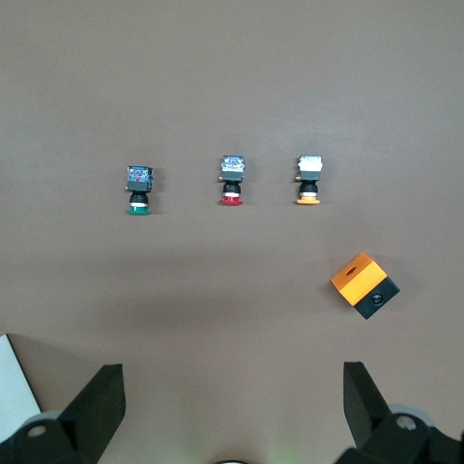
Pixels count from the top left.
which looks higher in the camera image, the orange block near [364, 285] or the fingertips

The orange block near [364, 285].

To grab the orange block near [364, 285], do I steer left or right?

Right.

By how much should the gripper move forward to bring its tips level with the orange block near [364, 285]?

15.8 inches.

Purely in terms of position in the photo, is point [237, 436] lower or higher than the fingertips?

Lower.

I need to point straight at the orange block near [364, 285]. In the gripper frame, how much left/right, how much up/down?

7.0 inches right, 2.6 inches down.

